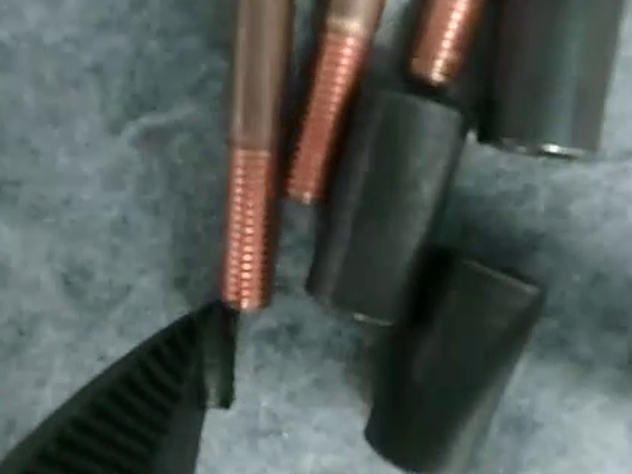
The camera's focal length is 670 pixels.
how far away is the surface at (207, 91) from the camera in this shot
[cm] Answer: 10.9 cm from the camera.
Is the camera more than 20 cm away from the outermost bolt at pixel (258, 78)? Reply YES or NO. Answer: NO.
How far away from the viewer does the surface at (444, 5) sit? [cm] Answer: 10.0 cm from the camera.
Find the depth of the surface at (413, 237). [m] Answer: 0.098 m or so.
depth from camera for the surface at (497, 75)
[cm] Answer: It's 9.8 cm away.
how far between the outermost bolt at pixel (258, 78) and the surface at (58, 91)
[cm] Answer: It's about 3.5 cm.
